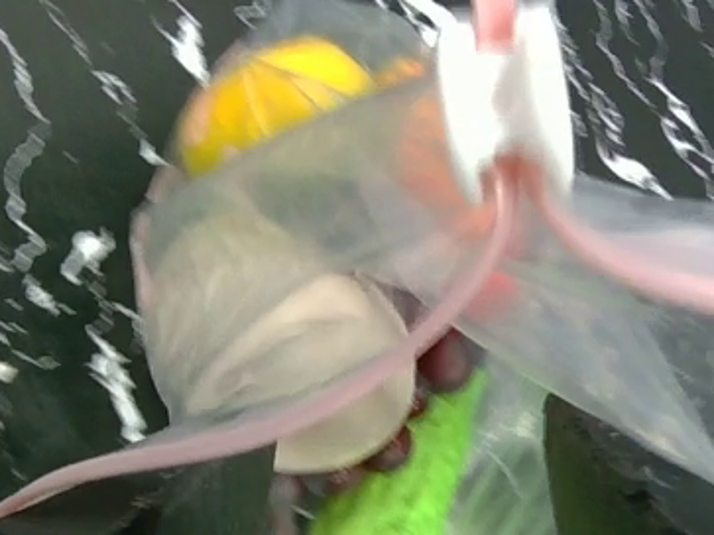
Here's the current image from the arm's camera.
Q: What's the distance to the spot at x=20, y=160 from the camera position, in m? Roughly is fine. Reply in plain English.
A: The depth is 0.31 meters.
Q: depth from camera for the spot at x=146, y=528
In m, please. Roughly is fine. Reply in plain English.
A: Roughly 0.09 meters.
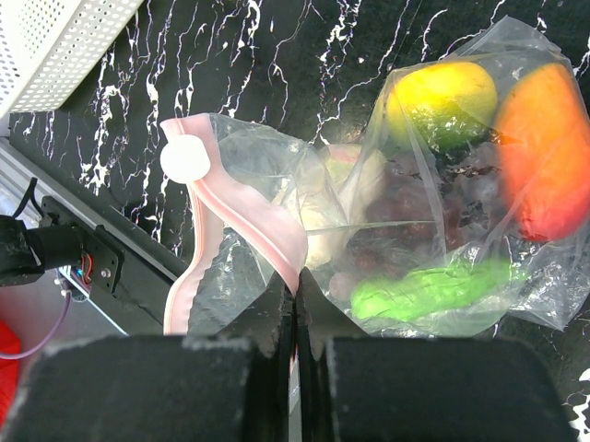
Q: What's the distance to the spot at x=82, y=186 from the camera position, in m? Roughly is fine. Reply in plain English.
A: The depth is 0.54 meters.
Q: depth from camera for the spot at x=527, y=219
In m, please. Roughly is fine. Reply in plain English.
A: Roughly 0.23 meters.
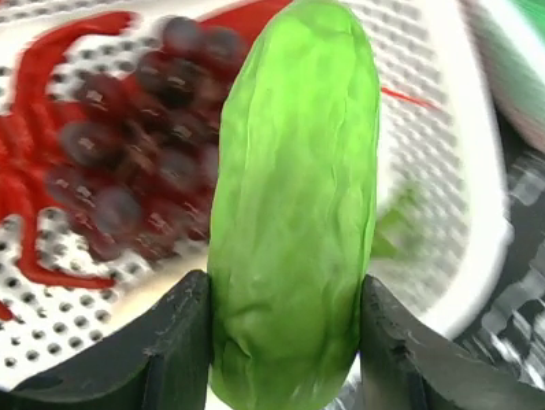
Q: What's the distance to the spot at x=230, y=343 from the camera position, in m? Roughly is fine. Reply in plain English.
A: The depth is 0.13 meters.
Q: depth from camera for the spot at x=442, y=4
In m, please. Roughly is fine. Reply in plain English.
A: Roughly 0.26 meters.
